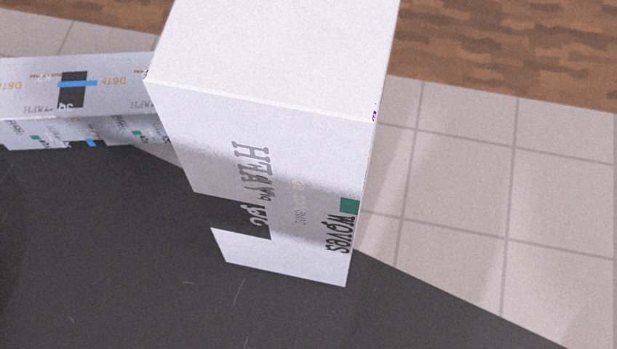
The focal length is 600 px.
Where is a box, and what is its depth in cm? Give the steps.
Location: (276, 121)
Edge pixels: (152, 102), (373, 143)
Apparent size = sqrt((373 - 152)^2 + (143 - 102)^2) = 225 px
True size ≈ 6.4 cm
Depth = focal length * true size / apparent size = 600 * 6.4 / 225 = 17.1 cm
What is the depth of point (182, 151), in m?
0.200
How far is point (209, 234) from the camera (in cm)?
32.5
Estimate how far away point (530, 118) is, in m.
0.354
